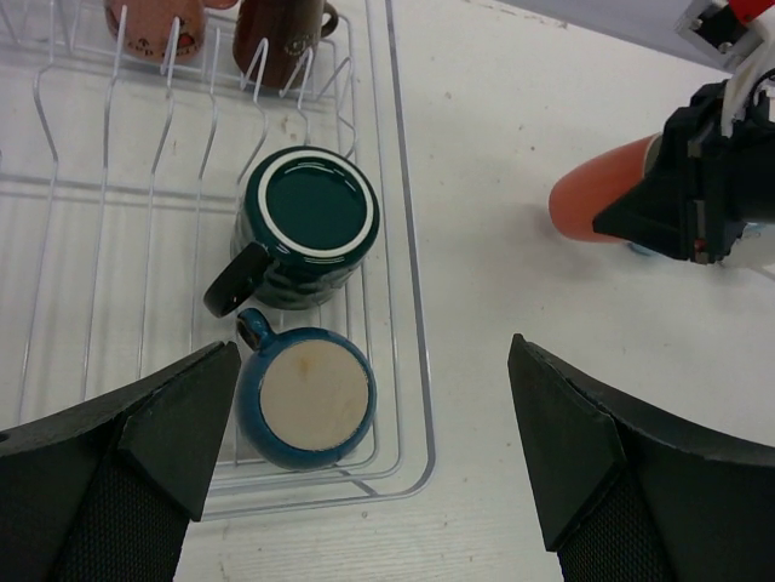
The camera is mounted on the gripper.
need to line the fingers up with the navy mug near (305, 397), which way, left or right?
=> Left, that's it.
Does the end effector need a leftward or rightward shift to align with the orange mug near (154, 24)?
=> Left, as far as I can tell.
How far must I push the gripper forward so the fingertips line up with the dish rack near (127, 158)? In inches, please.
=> Around 9.1 inches to go.
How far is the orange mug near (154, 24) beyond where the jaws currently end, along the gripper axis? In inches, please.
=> It's 11.0 inches.
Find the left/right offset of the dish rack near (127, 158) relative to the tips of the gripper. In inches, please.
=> Should be 7.5 inches left.
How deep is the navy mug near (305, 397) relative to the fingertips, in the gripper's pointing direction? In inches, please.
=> That'd be 2.0 inches.
